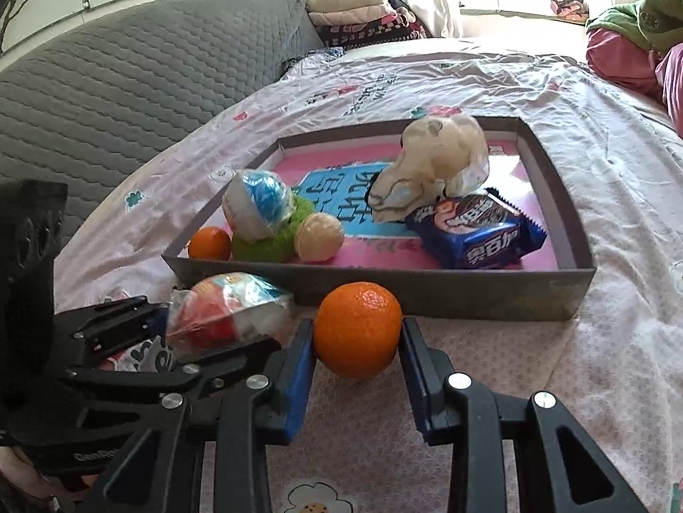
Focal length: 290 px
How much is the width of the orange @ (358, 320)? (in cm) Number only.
3.3
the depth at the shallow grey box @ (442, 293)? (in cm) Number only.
13.5
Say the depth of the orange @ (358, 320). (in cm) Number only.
10.2
